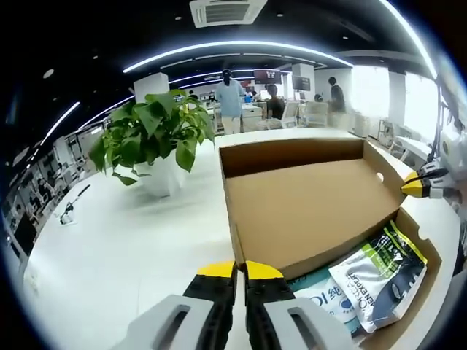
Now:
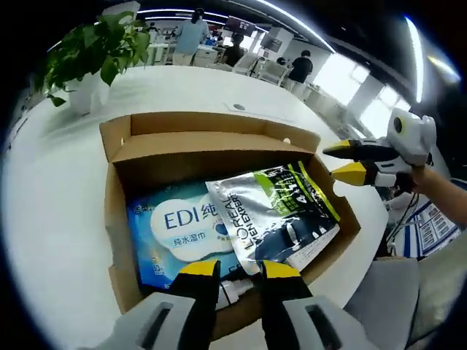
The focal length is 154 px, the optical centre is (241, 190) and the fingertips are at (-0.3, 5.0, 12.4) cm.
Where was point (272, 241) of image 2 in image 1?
[383, 302]
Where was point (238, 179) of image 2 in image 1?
[353, 258]
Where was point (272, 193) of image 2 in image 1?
[378, 261]
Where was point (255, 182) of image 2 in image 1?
[364, 257]
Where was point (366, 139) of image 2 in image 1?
[427, 165]
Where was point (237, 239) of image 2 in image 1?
[359, 309]
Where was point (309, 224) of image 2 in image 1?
[406, 276]
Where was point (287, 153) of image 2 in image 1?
[383, 221]
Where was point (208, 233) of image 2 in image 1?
[336, 310]
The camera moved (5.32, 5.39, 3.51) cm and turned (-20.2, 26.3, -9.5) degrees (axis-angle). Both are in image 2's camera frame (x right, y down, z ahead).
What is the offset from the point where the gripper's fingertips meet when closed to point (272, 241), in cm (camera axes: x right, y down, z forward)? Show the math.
In image 1: (383, 302)
Lens distortion: too large to triangulate
Depth ≈ 14.8 cm
Right of the camera ≈ 3.2 cm
Down from the camera ≈ 5.1 cm
From the fingertips = (right, down, depth) - fingertips = (3.2, 5.1, 14.8) - (-0.3, 5.0, 12.4) = (3.5, 0.1, 2.4) cm
Would the fingertips close on that exact spot? no
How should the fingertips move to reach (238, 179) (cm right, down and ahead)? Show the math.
In image 1: (353, 258)
Lens distortion: too large to triangulate
Depth ≈ 18.9 cm
Right of the camera = (x - centre x) · depth / focal length = (238 - 241) · 18.9 / 154 = -0.4 cm
Down from the camera = (y - centre y) · depth / focal length = (179 - 190) · 18.9 / 154 = -1.3 cm
From the fingertips = (right, down, depth) - fingertips = (-0.4, -1.3, 18.9) - (-0.3, 5.0, 12.4) = (-0.1, -6.3, 6.5) cm
Would the fingertips close on that exact spot? no
